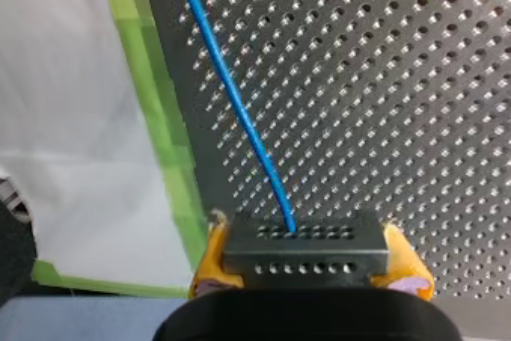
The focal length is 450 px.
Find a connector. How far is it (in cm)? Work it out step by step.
Pixel: (305, 239)
Edge pixels: (225, 248), (386, 248)
Size in the image = 386 − 225 = 161 px
Actual size ≈ 4.1 cm
Distance = focal length × actual size / size in the image = 450 × 4.1 / 161 = 11.5 cm
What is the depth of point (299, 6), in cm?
34.9
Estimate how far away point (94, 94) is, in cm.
46.1
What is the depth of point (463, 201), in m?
0.408
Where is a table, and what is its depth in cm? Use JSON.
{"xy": [465, 136], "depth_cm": 37.2}
